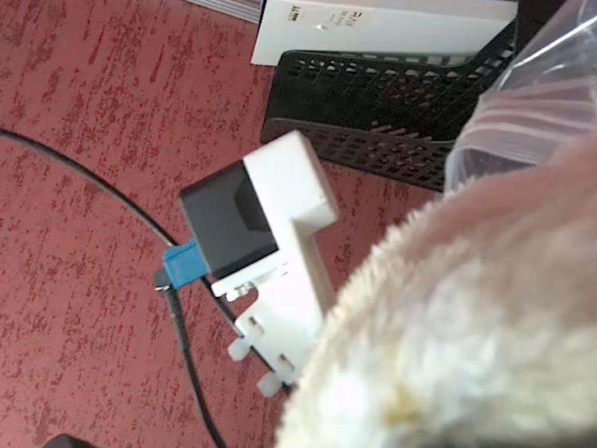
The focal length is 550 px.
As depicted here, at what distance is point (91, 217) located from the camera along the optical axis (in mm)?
778

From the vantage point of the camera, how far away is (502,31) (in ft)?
1.658

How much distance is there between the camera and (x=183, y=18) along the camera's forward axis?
0.871 metres

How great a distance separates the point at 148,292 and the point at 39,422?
0.187 meters

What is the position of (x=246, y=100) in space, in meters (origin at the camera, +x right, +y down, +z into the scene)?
(-0.077, -0.181, 0.862)

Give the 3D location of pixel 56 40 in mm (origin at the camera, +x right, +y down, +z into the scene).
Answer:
(-346, -250, 822)

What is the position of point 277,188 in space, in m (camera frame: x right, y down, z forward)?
(-0.006, -0.011, 0.181)

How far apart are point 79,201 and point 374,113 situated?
41.3cm

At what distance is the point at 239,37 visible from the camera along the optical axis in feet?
2.901

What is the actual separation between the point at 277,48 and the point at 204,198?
18.11 inches

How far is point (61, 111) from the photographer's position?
2.625 ft

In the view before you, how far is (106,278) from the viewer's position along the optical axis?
0.765 m

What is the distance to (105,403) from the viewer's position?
0.733 meters

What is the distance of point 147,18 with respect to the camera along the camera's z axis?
85.8cm

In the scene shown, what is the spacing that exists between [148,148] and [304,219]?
67.4 cm

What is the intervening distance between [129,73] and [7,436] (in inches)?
18.50

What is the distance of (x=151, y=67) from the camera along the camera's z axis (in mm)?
842

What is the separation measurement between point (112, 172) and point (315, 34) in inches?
15.21
